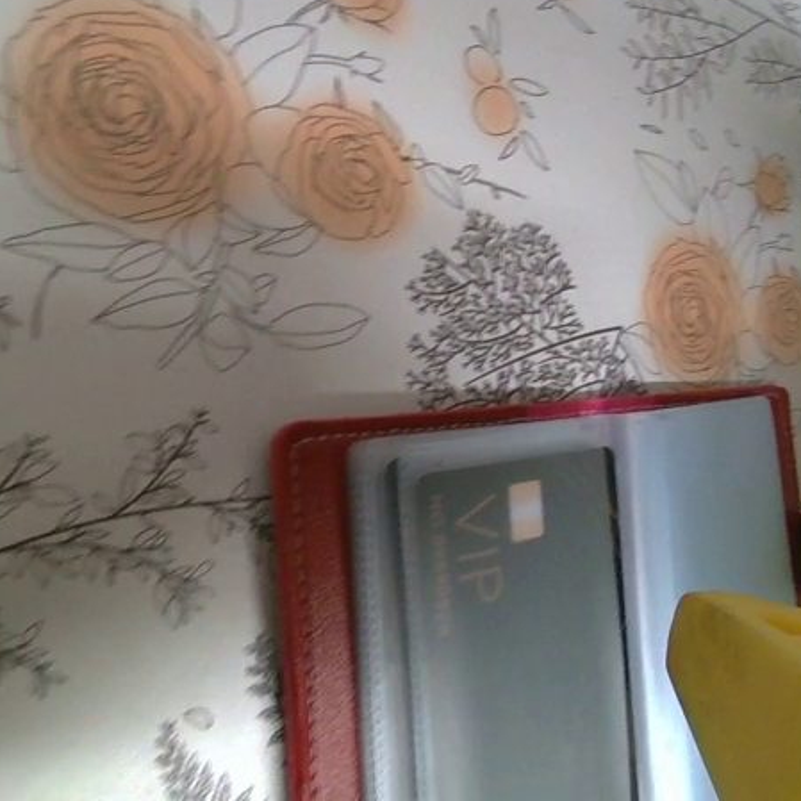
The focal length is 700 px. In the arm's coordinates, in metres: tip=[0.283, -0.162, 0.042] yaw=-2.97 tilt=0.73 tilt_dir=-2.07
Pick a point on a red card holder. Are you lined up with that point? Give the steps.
Red card holder: pixel (309, 448)
Where the gripper would land if lowered vertically: (246, 590)
Error right in the picture ≈ 0.008 m
Error up in the picture ≈ 0.024 m
Picture right, in the arm's axes = (cos(yaw), sin(yaw)) = (cos(-2.97), sin(-2.97)) = (-0.985, -0.171)
Picture up, in the arm's axes = (-sin(yaw), cos(yaw)) = (0.171, -0.985)
Move = error right × picture right + error up × picture up = 0.008 × (-0.985, -0.171) + 0.024 × (0.171, -0.985) = (-0.004, -0.025) m
Target = tip + move = (0.283, -0.162) + (-0.004, -0.025) = (0.279, -0.187) m
Distance to move = √((-0.004)² + (-0.025)²) = 0.025 m
Lined up (within 0.02 m)? 0.025 ≥ 0.02, so no
